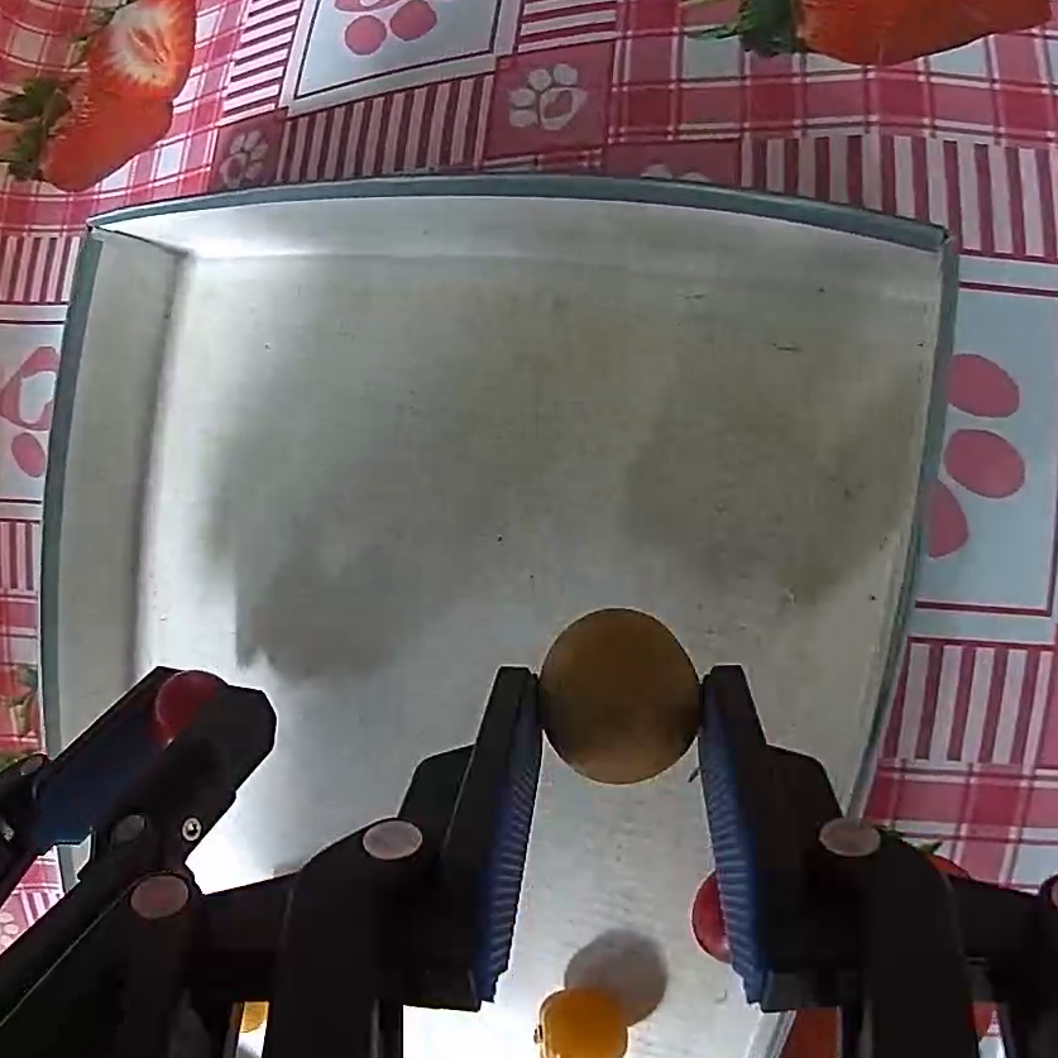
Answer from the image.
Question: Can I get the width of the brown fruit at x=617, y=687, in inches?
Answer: My estimate is 0.9 in.

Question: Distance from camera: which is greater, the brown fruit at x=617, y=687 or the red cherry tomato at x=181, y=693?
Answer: The red cherry tomato, I'd say.

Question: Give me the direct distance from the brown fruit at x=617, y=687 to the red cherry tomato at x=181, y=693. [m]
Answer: Roughly 0.116 m in a straight line.

